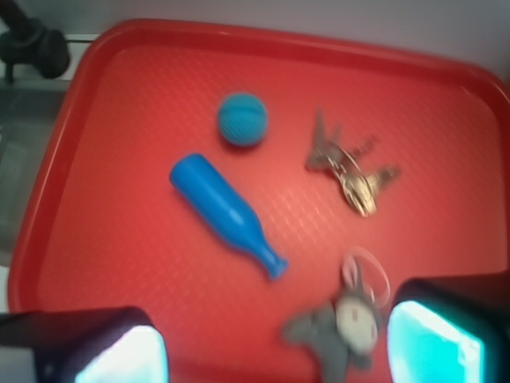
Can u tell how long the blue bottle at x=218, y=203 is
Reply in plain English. I'd say 109 millimeters.
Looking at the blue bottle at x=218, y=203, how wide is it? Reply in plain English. Maybe 30 millimeters.
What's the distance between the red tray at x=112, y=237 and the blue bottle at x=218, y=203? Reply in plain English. 95 millimeters
